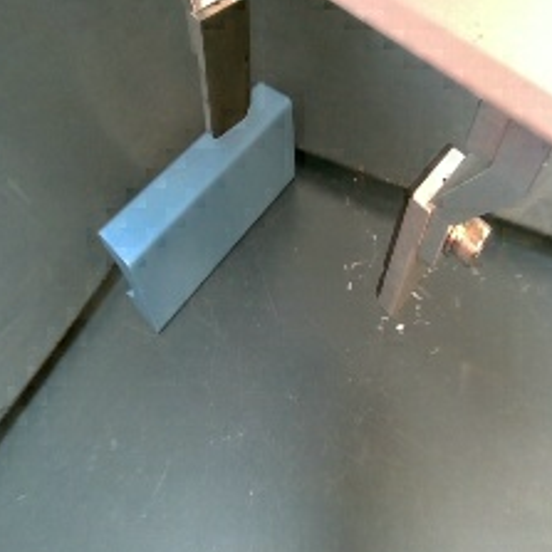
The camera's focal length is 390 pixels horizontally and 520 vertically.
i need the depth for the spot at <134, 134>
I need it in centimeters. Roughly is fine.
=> 20 cm from the camera.
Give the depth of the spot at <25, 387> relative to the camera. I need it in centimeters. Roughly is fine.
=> Roughly 17 cm from the viewpoint.
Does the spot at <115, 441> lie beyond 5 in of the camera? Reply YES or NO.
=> YES.
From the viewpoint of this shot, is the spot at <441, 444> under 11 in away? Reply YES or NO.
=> YES.
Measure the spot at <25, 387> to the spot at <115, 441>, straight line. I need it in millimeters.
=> Approximately 50 mm.
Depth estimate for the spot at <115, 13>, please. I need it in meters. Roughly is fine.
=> 0.20 m, roughly.
